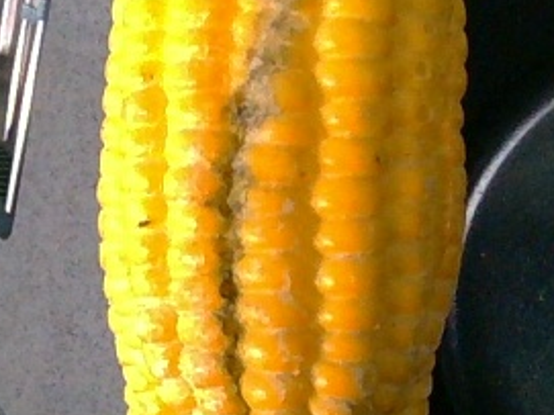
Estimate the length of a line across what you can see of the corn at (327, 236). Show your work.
Physical size: about 4.2 cm
Edges: (101, 236), (460, 236)
Size in the image = 460 - 101 = 359 px
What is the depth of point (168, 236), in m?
0.088
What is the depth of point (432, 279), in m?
0.091
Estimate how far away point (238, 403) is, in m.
0.087
